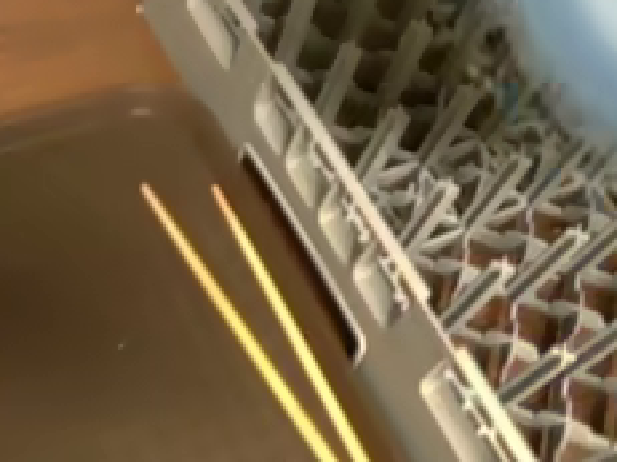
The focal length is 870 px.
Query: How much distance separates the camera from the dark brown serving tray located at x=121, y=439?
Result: 46 cm.
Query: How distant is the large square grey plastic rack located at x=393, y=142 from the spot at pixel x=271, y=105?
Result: 10 cm.
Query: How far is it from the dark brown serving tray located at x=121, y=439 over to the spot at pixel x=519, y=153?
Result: 33 cm.
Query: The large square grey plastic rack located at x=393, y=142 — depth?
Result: 59 cm.
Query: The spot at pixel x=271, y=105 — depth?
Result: 52 cm.
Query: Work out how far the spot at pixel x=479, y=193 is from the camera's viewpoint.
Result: 59 cm.
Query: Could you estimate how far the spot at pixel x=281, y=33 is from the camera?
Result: 63 cm.
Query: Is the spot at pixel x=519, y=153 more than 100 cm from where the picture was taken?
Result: No.
